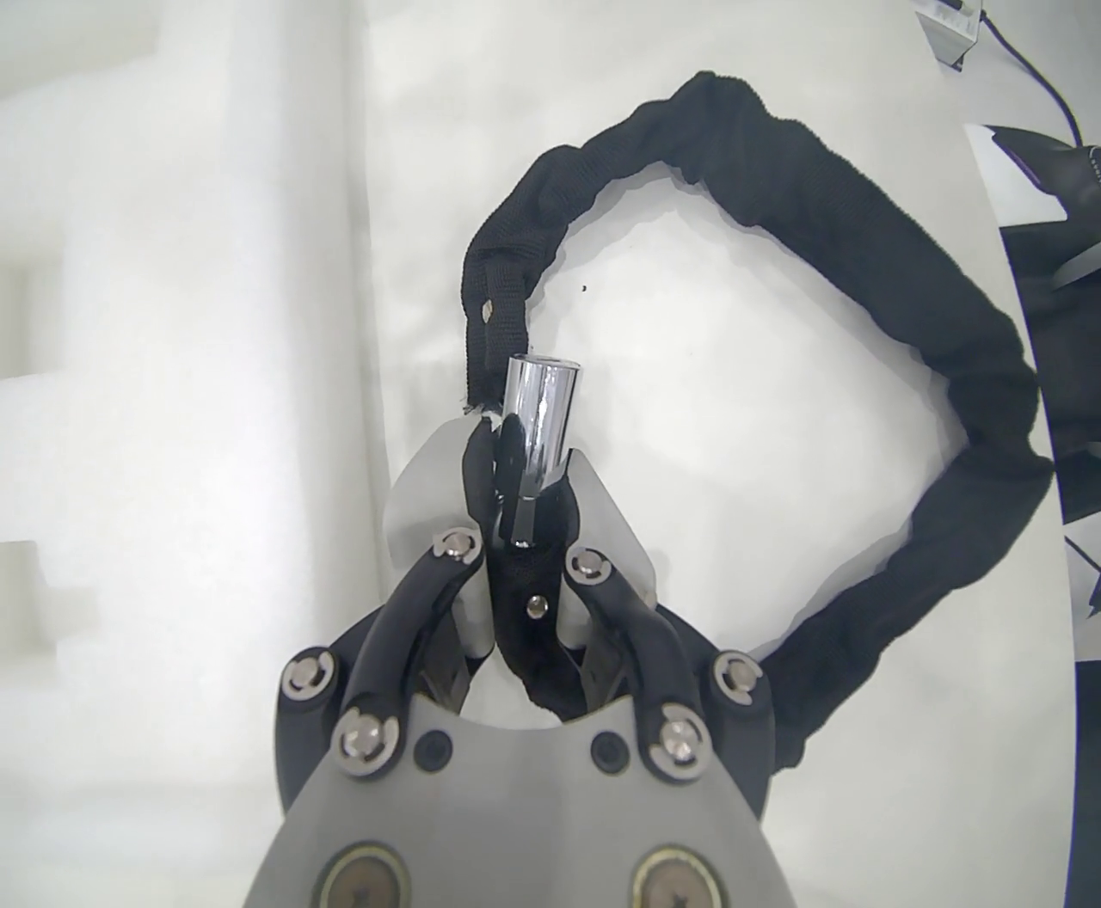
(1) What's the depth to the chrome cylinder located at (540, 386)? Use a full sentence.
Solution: The chrome cylinder located at (540, 386) has a depth from the camera of 105mm.
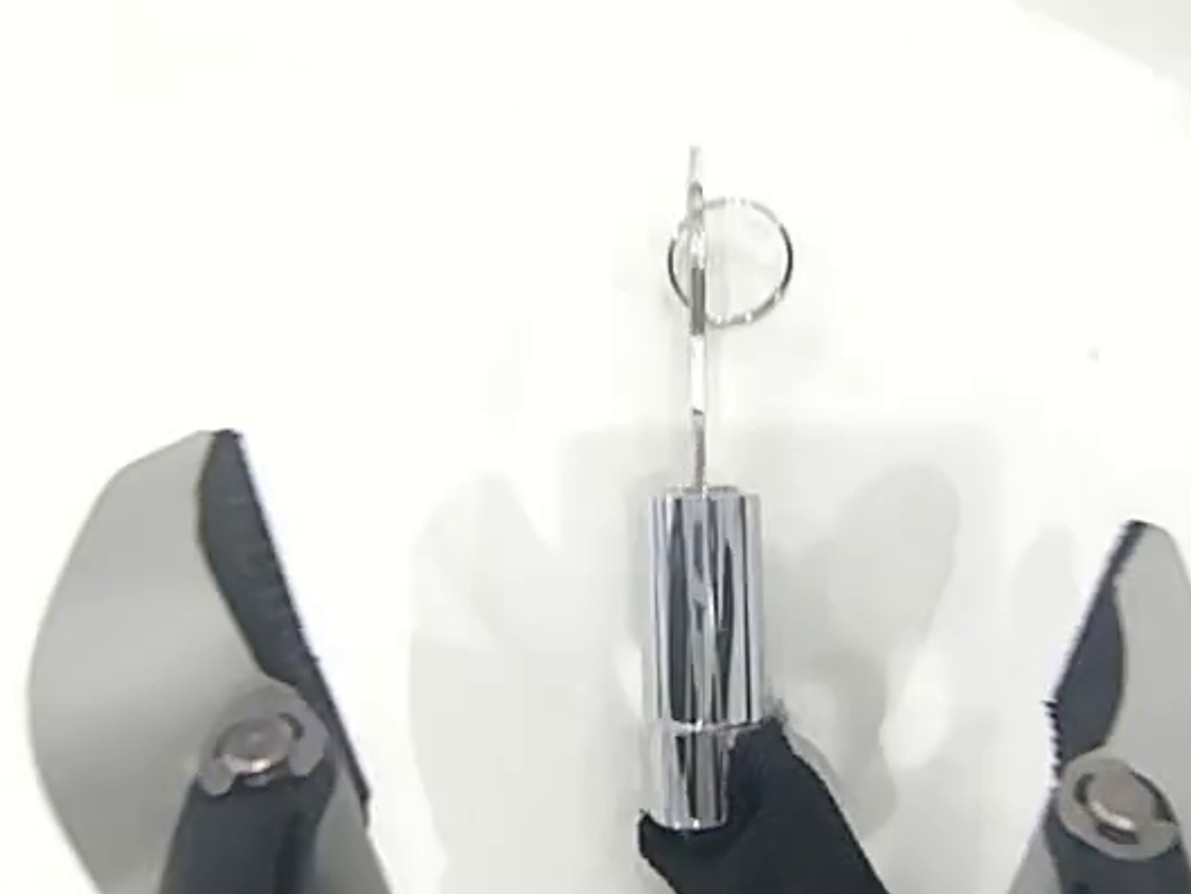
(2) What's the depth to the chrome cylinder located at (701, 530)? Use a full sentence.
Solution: The chrome cylinder located at (701, 530) has a depth from the camera of 156mm.
